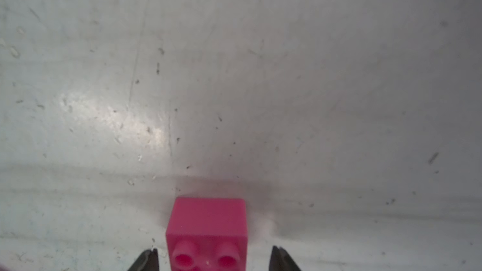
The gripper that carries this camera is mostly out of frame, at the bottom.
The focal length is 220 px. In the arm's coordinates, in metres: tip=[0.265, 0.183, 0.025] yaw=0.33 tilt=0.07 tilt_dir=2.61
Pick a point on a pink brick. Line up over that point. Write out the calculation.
Pink brick: at (207, 247)
Spot straight below the gripper: (214, 262)
Error right in the picture ≈ -0.003 m
Error up in the picture ≈ 0.017 m
Picture right, in the arm's axes = (cos(yaw), sin(yaw)) = (cos(0.33), sin(0.33)) = (0.946, 0.324)
Picture up, in the arm's axes = (-sin(yaw), cos(yaw)) = (-0.324, 0.946)
Move = error right × picture right + error up × picture up = -0.003 × (0.946, 0.324) + 0.017 × (-0.324, 0.946) = (-0.008, 0.015) m
New position = tip + move = (0.265, 0.183) + (-0.008, 0.015) = (0.257, 0.198) m
Distance to move = √((-0.008)² + 0.015²) = 0.017 m
Lined up already (within 0.02 m)? 0.017 < 0.02, so yes
